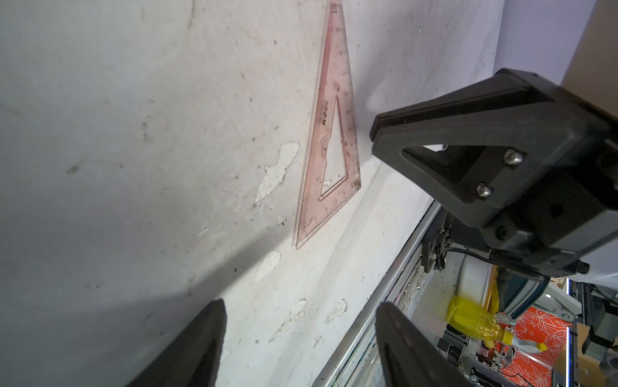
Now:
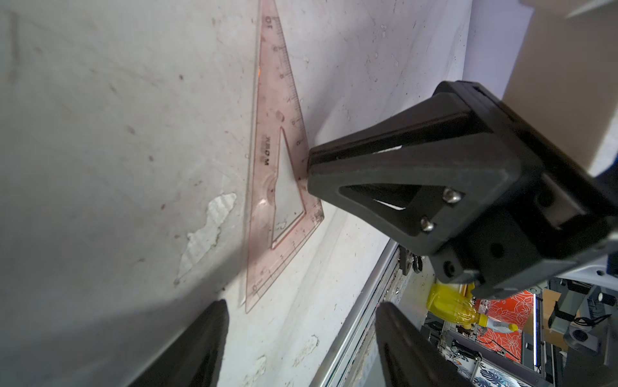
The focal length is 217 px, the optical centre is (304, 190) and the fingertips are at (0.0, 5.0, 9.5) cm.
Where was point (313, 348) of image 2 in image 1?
[342, 312]
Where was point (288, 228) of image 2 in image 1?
[333, 187]
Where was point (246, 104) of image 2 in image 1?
[313, 71]
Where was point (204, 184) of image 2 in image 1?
[280, 130]
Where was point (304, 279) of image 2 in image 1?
[341, 241]
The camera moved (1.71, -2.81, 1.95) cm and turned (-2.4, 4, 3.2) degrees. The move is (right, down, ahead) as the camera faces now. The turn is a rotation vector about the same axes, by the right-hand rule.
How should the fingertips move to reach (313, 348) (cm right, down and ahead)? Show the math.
Same point in image 1: (342, 312)
Lens distortion: small
Corrected for the turn = (342, 312) rotated by (2.4, -4, -3.2) degrees = (332, 297)
Disparity in y = 297 - 348 = -51 px
Pixels from centre = 297 - 190 = 107 px
Depth = (focal length · move down - pixels from centre · move ahead) / disparity = (217 · (-2.81) - 107 · 1.95) / (-51) = (-609.77 - 208.65) / (-51) = -818.42 / (-51) = 16.0 cm
Right of the camera ≈ 0.7 cm
Down from the camera ≈ 10.9 cm
Offset = (right, down, depth) - fingertips = (0.7, 10.9, 16.0) - (0.0, 5.0, 9.5) = (0.7, 5.9, 6.5) cm
If I closed now, would that point be between the fingertips? no
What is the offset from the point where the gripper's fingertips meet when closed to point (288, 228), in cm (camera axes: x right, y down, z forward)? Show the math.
Same point in image 1: (333, 187)
Lens distortion: small
Corrected for the turn = (333, 187) rotated by (2.4, -4, -3.2) degrees = (317, 177)
Disparity in y = 177 - 228 = -51 px
Pixels from centre = 177 - 190 = -13 px
Depth = (focal length · move down - pixels from centre · move ahead) / disparity = (217 · (-2.81) - (-13) · 1.95) / (-51) = (-609.77 - (-25.35)) / (-51) = -584.42 / (-51) = 11.5 cm
Right of the camera = (x - centre x) · depth / focal length = (288 - 304) · 11.5 / 217 = -0.8 cm
Down from the camera = (y - centre y) · depth / focal length = (228 - 190) · 11.5 / 217 = 2.0 cm
Offset = (right, down, depth) - fingertips = (-0.8, 2.0, 11.5) - (0.0, 5.0, 9.5) = (-0.8, -3.0, 2.0) cm
If I closed now, would that point be between the fingertips? no
